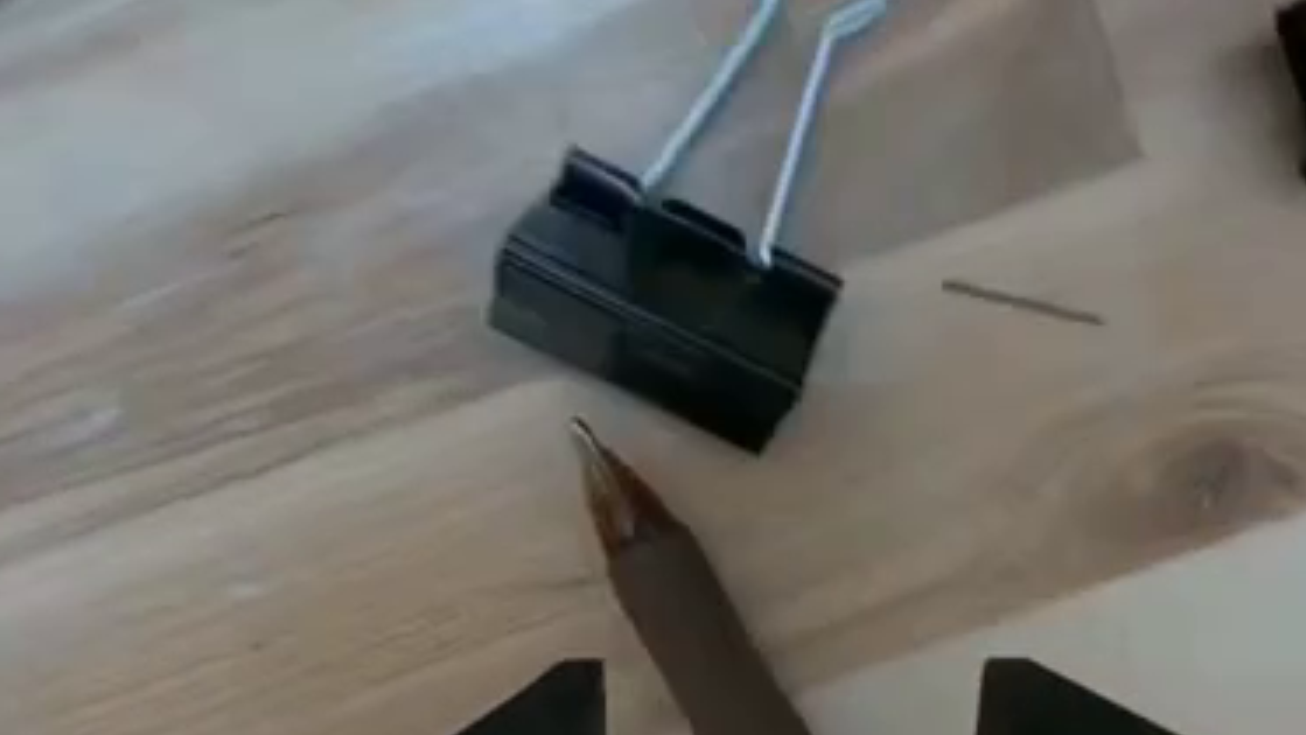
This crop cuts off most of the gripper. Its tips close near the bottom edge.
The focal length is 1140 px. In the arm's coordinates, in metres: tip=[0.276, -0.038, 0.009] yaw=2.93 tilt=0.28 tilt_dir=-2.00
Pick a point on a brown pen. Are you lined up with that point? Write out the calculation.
Brown pen: pixel (726, 666)
Spot straight below the gripper: (780, 678)
Offset right in the image ≈ -0.006 m
Offset up in the image ≈ 0.002 m
Image right, in the arm's axes = (cos(yaw), sin(yaw)) = (cos(2.93), sin(2.93)) = (-0.978, 0.210)
Image up, in the arm's axes = (-sin(yaw), cos(yaw)) = (-0.210, -0.978)
Move = offset right × image right + offset up × image up = -0.006 × (-0.978, 0.210) + 0.002 × (-0.210, -0.978) = (0.005, -0.003) m
Goal = tip + move = (0.276, -0.038) + (0.005, -0.003) = (0.281, -0.041) m
Length of the move = √(0.005² + (-0.003)²) = 0.006 m
Lined up (within 0.02 m)? 0.006 < 0.02, so yes
